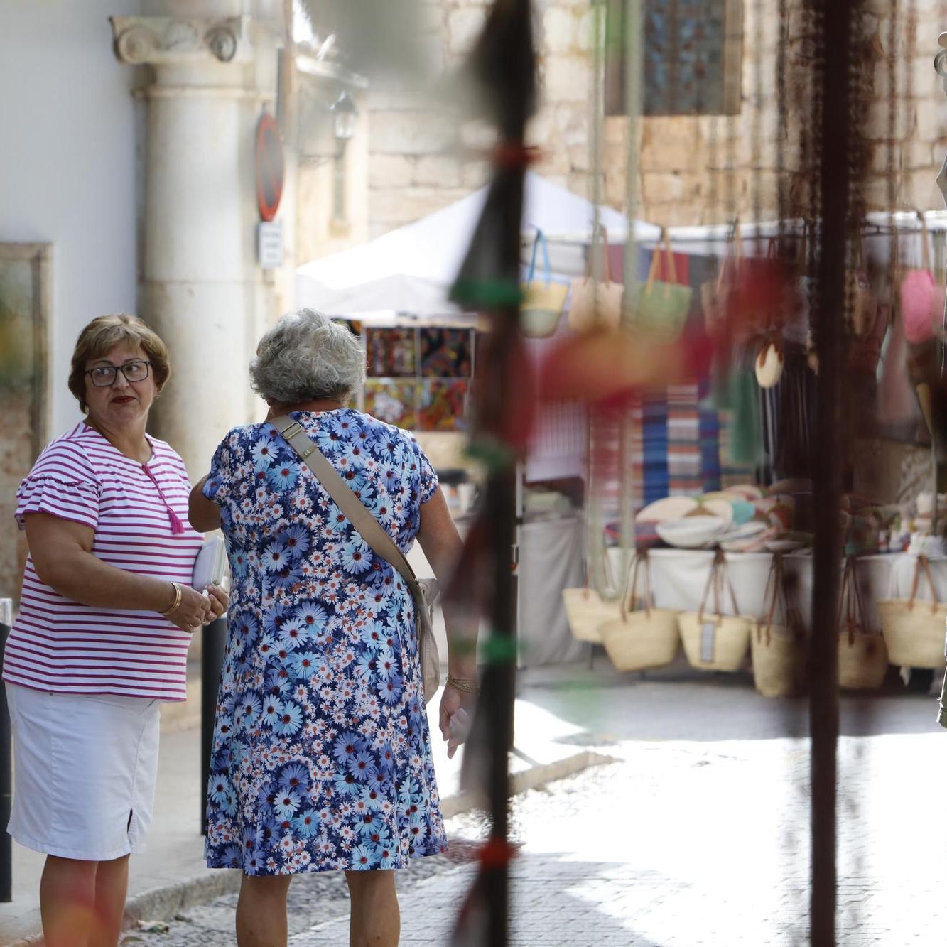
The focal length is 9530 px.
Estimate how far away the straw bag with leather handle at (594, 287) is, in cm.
716.1
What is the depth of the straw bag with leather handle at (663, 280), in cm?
713.1
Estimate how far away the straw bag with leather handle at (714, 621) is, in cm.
2859.9
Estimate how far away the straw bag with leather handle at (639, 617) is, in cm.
3060.0
